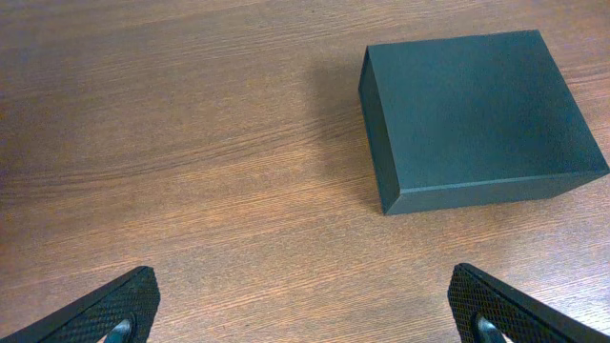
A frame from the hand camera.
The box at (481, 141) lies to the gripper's right.
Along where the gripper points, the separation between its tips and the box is 22 centimetres.
